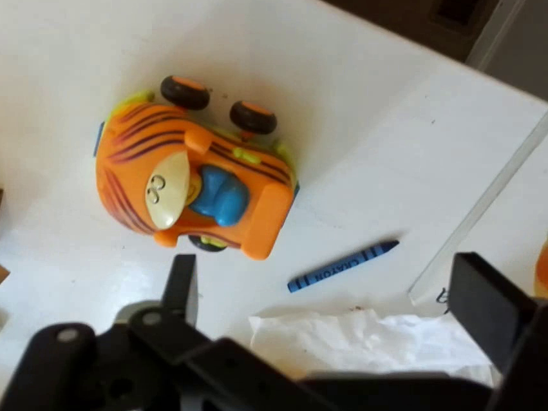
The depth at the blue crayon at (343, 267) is 13.5 in.
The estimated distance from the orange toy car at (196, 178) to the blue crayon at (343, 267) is 5.4 in.
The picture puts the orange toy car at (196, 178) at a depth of 10.2 in.
